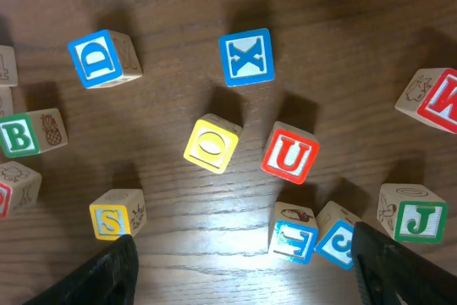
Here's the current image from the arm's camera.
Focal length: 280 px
The axial distance from the jaws to the blue-edged block at column 245, row 47 is 10.1 cm.
The TCP, moving up or down in the tool frame to center on the blue-edged block at column 245, row 47, needs to go 6.0 cm up.
From the fingertips, the distance to the yellow cube at column 215, row 135 comes to 9.6 cm.
Measured sideways from the fingers, the position of the blue-edged block at column 245, row 47 is 0.5 cm right.
